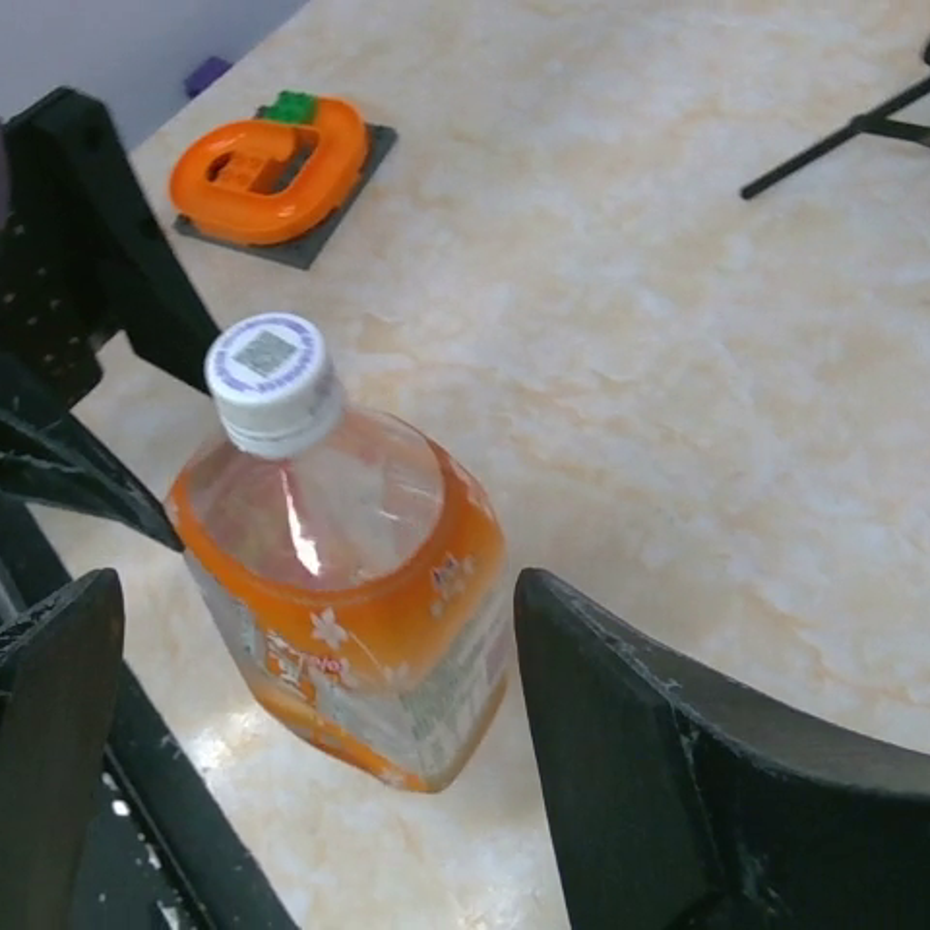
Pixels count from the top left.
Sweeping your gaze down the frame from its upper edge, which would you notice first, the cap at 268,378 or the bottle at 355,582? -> The cap
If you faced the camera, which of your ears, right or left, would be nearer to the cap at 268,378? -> Right
